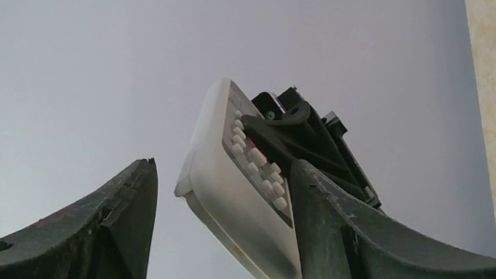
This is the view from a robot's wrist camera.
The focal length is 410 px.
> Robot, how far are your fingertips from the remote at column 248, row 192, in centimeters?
I'd put it at 1.8 centimeters.
